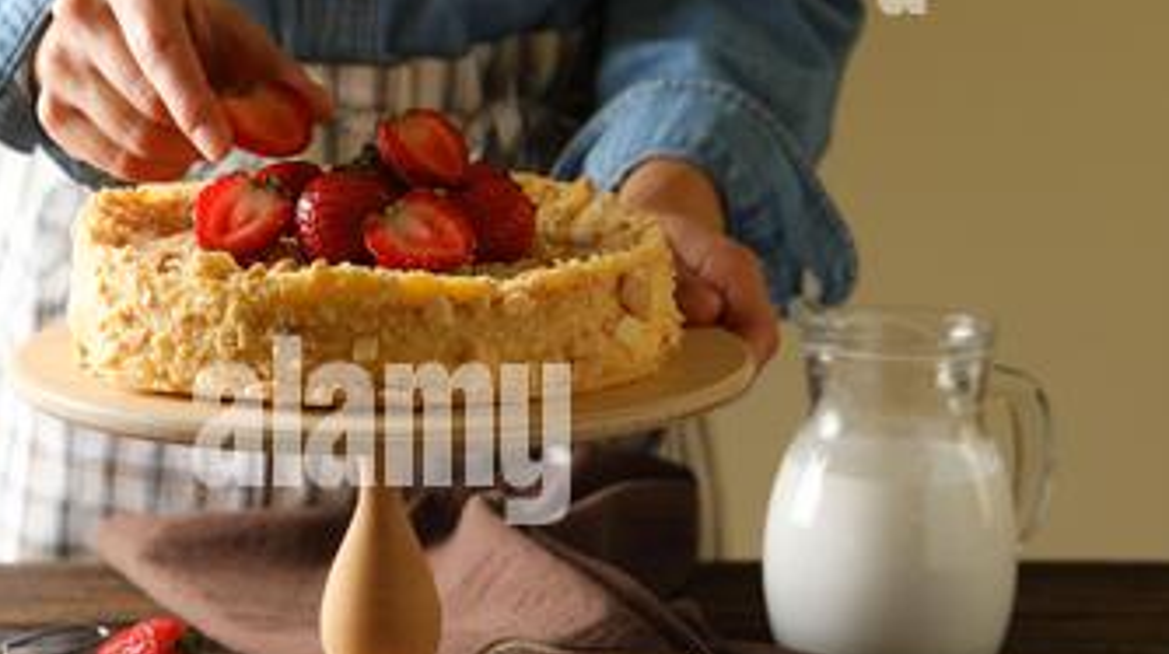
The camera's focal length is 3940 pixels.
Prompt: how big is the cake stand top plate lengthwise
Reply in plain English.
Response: The overall length of the cake stand top plate works out to 0.28 m.

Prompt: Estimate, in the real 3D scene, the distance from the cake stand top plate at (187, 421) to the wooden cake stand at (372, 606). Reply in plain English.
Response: The distance of the cake stand top plate at (187, 421) from the wooden cake stand at (372, 606) is about 0.14 m.

